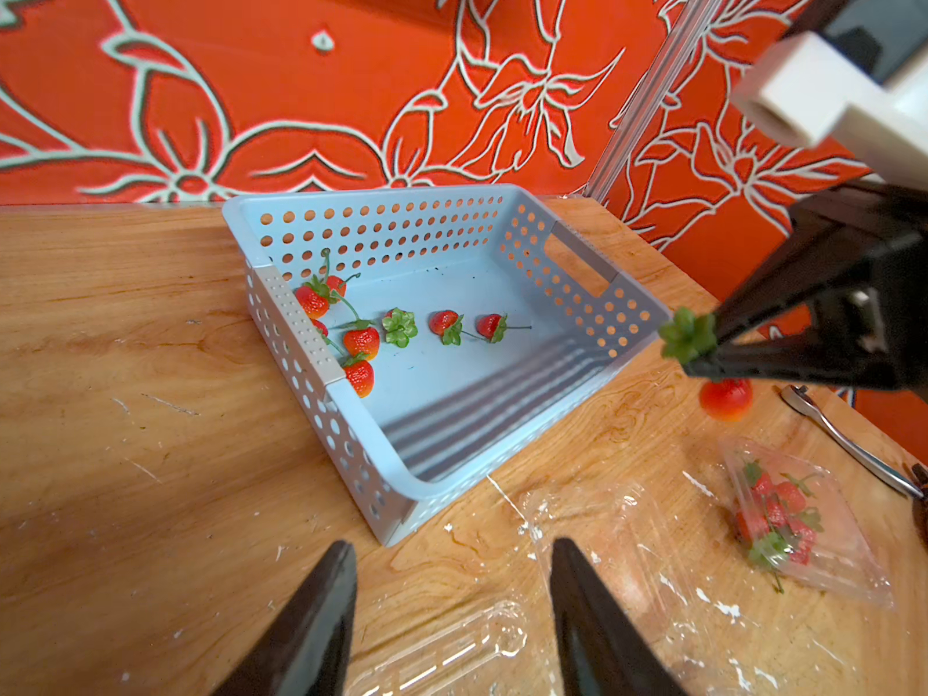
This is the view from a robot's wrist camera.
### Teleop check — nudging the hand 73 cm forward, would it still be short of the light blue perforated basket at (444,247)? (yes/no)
no

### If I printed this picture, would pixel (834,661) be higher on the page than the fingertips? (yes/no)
no

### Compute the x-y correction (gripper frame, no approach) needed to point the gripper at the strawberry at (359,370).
6.3 cm to the left; 5.1 cm down

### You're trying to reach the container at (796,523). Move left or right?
right

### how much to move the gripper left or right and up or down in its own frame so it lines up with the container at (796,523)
25.1 cm to the right; 15.5 cm down

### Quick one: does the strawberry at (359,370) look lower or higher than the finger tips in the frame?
higher

